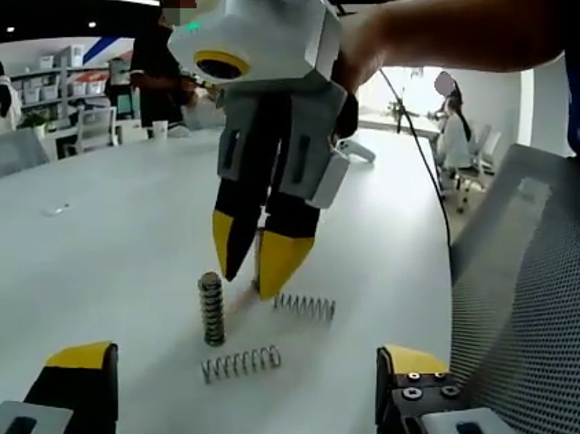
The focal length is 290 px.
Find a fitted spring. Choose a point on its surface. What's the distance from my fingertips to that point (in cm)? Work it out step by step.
Where the fingertips would meet: pixel (262, 350), depth ≈ 11.6 cm
Fitted spring: pixel (319, 309), depth ≈ 23.5 cm
Ahead = object depth − fingertip depth = 23.5 − 11.6 = 11.9 cm
Right of the fingertips ≈ 5.2 cm
Down from the fingertips ≈ 2.3 cm
Distance = √(ahead² + right² + down²) = √(11.9² + 5.2² + 2.3²) = 13.2 cm
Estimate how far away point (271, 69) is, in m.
0.128
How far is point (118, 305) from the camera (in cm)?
23.2
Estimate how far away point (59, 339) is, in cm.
18.3
